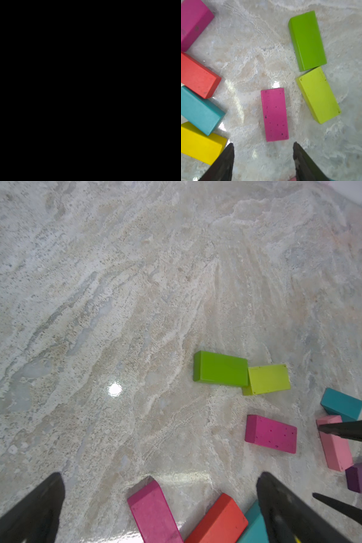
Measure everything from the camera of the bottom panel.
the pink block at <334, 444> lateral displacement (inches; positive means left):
-8.5
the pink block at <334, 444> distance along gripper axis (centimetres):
12.2
